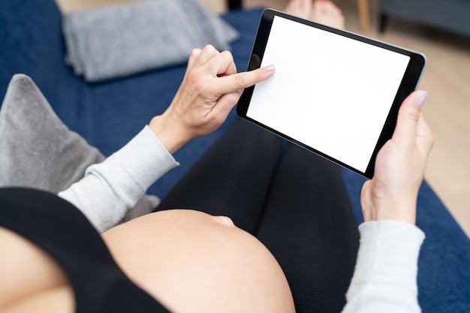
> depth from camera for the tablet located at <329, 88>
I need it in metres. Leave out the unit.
0.704
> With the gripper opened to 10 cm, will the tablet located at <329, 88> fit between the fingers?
no
